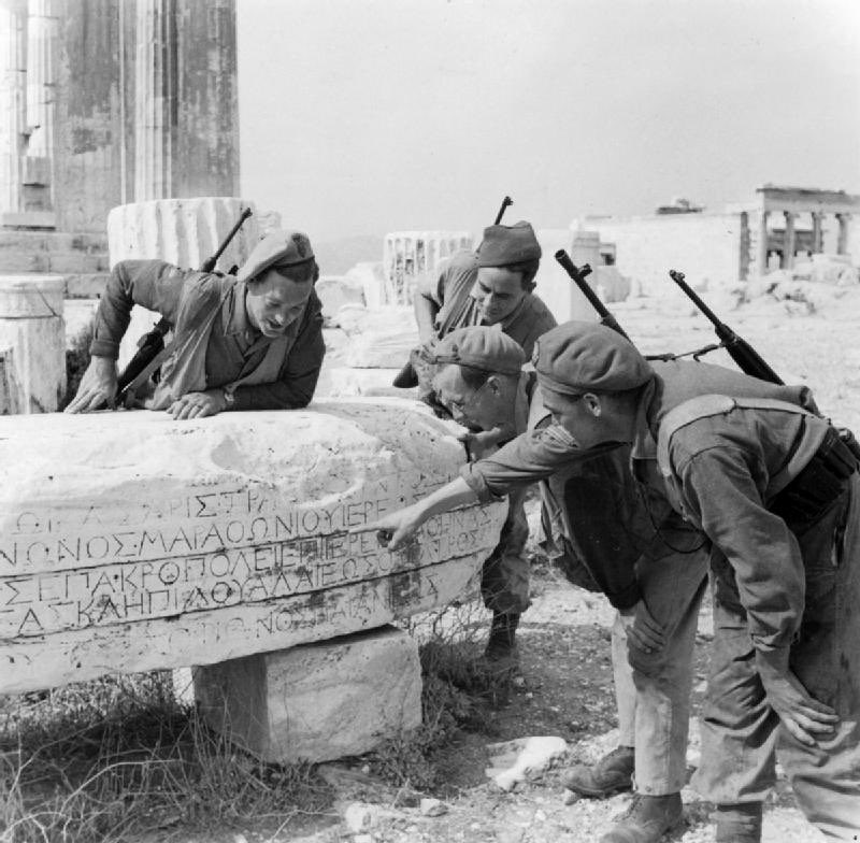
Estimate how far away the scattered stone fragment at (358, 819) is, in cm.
331.2
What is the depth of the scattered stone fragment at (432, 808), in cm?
342.2
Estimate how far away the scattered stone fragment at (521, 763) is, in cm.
377.7
